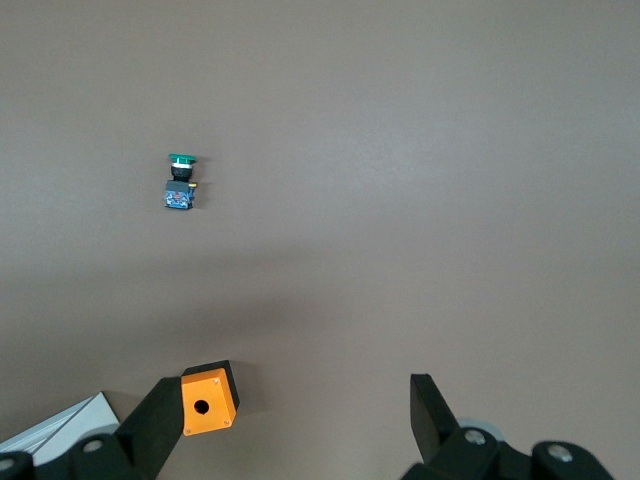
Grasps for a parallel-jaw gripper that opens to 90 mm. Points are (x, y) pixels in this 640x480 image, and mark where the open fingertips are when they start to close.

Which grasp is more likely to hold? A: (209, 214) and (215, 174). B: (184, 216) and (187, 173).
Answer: B

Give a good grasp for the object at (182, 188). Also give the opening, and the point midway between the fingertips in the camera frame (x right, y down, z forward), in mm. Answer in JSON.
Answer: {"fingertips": [[161, 189], [205, 200]], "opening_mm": 68, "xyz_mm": [-207, -70, 576]}

